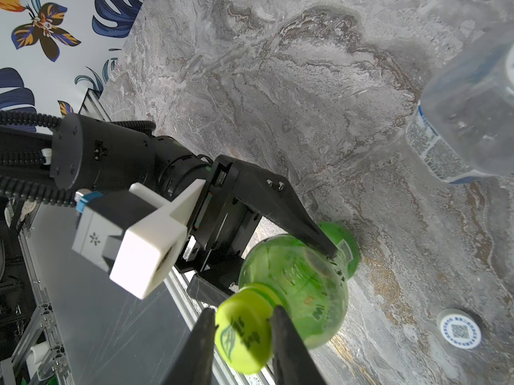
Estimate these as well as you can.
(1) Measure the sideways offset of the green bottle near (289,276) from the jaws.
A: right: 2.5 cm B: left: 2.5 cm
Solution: A: right: 2.5 cm
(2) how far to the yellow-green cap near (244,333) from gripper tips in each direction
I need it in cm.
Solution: left: 0.1 cm, down: 0.4 cm, back: 0.2 cm
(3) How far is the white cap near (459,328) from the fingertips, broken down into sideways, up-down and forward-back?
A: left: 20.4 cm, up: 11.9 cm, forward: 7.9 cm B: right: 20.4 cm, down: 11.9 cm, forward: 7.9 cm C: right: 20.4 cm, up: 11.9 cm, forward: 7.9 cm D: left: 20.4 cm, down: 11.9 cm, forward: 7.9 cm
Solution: B: right: 20.4 cm, down: 11.9 cm, forward: 7.9 cm
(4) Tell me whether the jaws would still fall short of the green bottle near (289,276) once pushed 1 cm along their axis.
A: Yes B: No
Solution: A: Yes
